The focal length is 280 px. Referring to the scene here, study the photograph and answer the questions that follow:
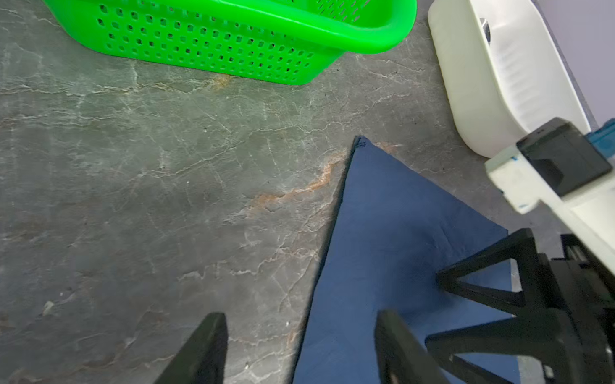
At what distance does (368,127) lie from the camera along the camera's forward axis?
0.28 meters

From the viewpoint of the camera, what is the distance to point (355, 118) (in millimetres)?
276

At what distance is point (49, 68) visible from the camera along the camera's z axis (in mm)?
171

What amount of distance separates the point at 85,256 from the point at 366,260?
0.622ft

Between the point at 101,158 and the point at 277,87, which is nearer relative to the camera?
the point at 101,158

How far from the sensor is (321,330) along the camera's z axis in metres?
0.20

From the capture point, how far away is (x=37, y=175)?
15.7cm

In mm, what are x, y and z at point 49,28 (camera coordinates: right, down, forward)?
(-175, -104, 177)

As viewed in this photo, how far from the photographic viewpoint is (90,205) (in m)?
0.16

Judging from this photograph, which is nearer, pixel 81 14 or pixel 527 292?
pixel 81 14

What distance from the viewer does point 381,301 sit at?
0.23m

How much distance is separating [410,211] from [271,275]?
0.14 meters

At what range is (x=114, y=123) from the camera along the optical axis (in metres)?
0.18

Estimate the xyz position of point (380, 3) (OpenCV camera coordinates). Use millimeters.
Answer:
(54, -133, 204)

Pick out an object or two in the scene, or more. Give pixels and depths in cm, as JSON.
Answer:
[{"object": "bare tabletop", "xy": [105, 181], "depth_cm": 17.0}]

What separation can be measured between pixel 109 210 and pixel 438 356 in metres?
0.22

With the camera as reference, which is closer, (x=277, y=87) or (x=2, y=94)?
(x=2, y=94)

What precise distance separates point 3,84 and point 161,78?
0.289 feet
